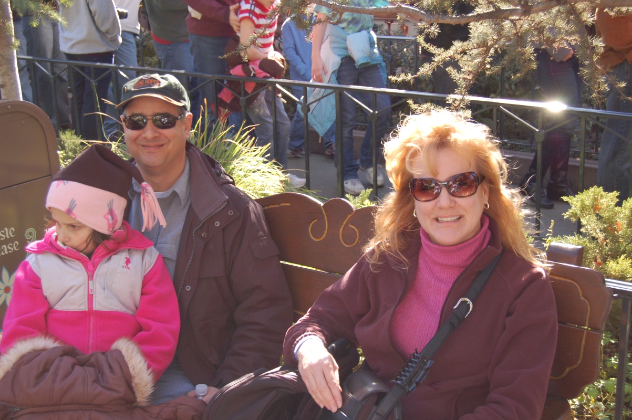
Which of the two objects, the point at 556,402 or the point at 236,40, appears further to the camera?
the point at 236,40

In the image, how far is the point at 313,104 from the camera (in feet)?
22.0

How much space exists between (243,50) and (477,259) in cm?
112

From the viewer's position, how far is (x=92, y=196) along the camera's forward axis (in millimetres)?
2510

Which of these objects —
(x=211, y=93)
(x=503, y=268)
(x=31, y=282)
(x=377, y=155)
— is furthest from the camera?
(x=211, y=93)

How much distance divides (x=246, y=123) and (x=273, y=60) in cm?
92

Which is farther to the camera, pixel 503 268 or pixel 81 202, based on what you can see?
pixel 81 202

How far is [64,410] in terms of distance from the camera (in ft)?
7.27

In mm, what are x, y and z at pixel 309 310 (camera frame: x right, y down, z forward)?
(-24, 384, 2447)

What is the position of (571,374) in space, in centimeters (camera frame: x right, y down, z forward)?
(86, 55, 216)

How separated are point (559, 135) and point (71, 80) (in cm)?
442

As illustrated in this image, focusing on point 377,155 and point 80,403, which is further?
point 377,155

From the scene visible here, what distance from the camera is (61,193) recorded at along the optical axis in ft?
8.15

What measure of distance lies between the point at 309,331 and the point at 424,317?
1.38ft

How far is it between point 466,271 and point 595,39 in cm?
95

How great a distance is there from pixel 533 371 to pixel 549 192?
4.36 meters

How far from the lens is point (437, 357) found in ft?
6.81

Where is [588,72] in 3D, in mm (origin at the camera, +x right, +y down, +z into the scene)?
(925, -467, 2178)

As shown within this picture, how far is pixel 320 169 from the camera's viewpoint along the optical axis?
7531 millimetres

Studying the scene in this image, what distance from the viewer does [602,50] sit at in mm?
2283

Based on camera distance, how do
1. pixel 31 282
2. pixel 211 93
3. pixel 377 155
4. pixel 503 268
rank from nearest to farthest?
1. pixel 503 268
2. pixel 31 282
3. pixel 377 155
4. pixel 211 93

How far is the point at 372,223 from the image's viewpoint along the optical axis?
8.59 ft

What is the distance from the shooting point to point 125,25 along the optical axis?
7.03m
